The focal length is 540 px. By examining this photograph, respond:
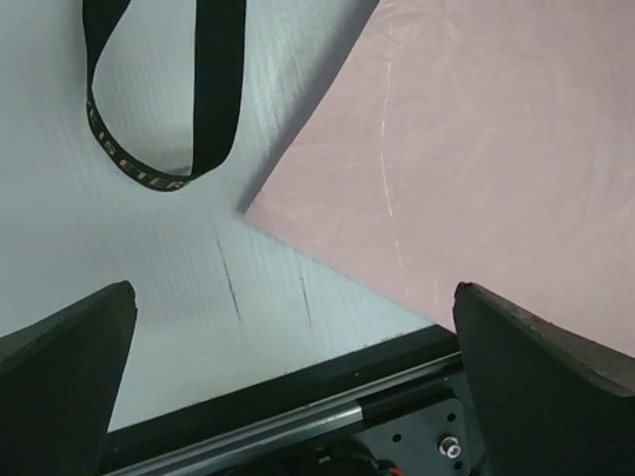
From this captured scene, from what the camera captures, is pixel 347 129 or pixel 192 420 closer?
pixel 347 129

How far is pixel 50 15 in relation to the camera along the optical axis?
233mm

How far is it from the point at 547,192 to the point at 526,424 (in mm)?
262

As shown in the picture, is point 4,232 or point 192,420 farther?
point 192,420

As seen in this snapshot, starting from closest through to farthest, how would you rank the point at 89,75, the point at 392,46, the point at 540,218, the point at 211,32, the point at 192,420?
the point at 89,75 < the point at 211,32 < the point at 392,46 < the point at 192,420 < the point at 540,218

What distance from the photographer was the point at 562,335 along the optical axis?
0.098 metres

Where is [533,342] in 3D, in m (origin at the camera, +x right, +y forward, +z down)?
(0.039, 0.096, 0.019)

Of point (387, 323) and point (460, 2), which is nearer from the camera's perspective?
point (460, 2)

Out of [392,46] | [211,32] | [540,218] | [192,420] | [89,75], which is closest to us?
[89,75]

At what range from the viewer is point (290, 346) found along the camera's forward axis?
314 millimetres

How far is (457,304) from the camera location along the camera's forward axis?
0.143 meters

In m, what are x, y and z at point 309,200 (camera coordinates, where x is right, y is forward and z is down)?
(-0.006, 0.287, -0.021)

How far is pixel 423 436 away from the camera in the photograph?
1.185ft

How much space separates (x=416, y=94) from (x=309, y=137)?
0.213ft

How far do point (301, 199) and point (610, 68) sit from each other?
0.692 feet

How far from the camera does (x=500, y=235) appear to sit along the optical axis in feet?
1.081

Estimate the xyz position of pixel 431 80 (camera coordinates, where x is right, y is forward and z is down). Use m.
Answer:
(0.062, 0.290, -0.088)

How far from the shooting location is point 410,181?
30.2 centimetres

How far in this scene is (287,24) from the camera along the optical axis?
268 millimetres

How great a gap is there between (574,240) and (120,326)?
0.310 metres

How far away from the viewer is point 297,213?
288mm

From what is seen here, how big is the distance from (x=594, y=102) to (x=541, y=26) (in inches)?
2.41

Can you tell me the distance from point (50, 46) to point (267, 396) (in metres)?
0.226
